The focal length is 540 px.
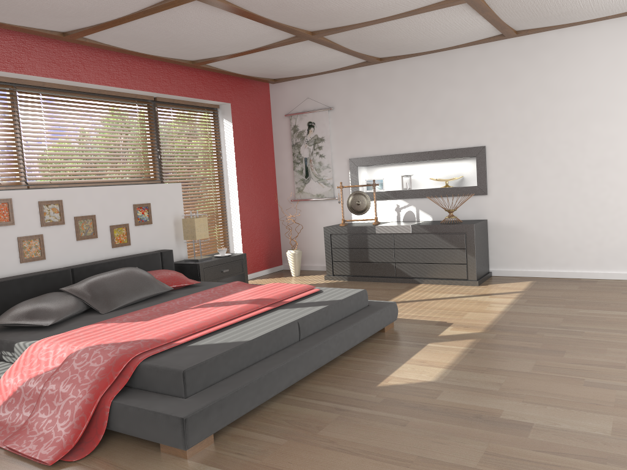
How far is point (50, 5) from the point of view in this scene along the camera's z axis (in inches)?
134

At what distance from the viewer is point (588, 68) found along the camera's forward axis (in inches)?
200

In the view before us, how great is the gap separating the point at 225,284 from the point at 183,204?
1916 mm

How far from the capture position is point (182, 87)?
5.69 meters

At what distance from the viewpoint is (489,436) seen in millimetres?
2259

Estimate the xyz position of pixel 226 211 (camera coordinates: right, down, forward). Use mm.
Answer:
(-1046, -285, 6556)

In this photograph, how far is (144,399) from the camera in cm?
242

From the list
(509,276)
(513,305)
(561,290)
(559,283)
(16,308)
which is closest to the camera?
(16,308)

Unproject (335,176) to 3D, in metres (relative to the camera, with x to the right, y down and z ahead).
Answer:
(0.27, -0.71, 6.63)

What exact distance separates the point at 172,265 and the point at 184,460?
10.2ft

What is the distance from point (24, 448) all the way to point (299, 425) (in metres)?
1.20

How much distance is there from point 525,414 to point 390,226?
3.39 m

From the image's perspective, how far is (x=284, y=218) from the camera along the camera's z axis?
7.10 m

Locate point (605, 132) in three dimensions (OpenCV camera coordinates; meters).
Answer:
(2.72, -0.96, 5.07)

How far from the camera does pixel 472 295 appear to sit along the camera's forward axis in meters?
4.88

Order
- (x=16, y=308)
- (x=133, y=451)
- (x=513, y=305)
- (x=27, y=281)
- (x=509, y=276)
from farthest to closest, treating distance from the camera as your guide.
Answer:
(x=509, y=276) > (x=513, y=305) > (x=27, y=281) > (x=16, y=308) > (x=133, y=451)

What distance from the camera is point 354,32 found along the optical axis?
15.3 ft

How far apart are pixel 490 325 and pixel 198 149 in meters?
3.78

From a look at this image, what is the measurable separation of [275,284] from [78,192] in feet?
6.15

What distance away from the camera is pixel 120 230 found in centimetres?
488

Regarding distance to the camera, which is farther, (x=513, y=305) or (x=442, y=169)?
(x=442, y=169)

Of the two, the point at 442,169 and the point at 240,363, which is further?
the point at 442,169

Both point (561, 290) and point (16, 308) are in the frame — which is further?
point (561, 290)
